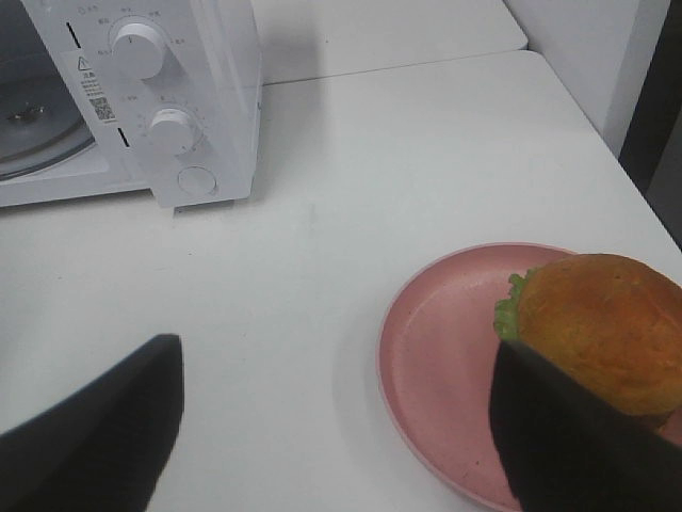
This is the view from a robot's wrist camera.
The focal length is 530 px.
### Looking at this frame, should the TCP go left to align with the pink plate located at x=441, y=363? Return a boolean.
False

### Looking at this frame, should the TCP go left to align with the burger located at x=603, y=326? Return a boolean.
False

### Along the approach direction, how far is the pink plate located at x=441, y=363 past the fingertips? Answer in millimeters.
223 mm.

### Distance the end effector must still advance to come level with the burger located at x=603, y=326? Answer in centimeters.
13.4 cm.

